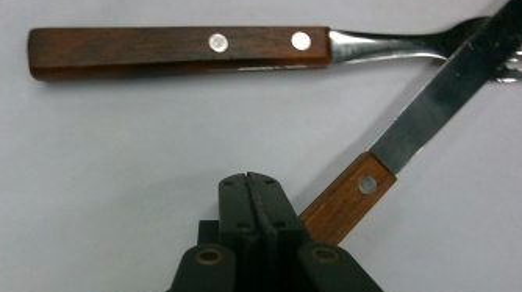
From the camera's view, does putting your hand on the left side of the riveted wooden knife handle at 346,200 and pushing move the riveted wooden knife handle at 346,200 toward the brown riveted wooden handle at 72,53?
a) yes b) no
b
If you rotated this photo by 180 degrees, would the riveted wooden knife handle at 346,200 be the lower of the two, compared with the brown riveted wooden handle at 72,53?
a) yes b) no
b
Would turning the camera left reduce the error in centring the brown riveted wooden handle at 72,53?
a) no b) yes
b
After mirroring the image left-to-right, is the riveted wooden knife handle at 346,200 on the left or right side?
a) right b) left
b
